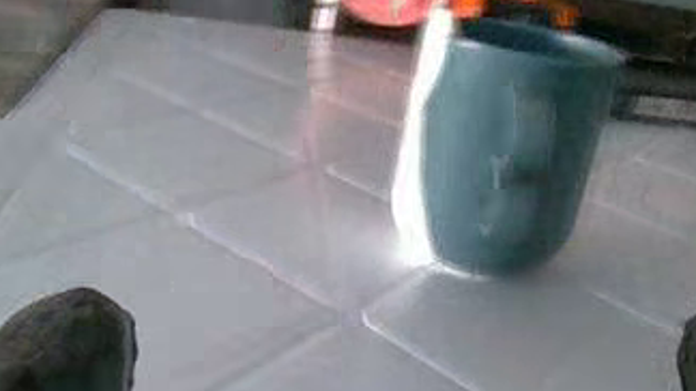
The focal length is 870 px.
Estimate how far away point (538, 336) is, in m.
0.31
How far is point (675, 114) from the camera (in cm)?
62.2
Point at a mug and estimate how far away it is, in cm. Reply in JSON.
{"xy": [510, 99], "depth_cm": 29.7}
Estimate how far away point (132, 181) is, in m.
0.39
